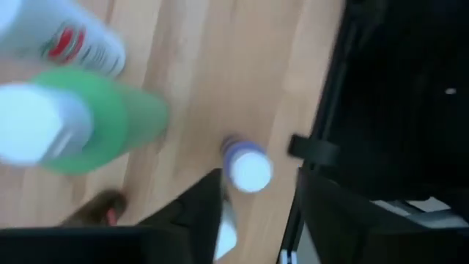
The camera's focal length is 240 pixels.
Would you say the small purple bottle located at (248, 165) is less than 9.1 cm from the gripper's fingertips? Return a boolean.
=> true
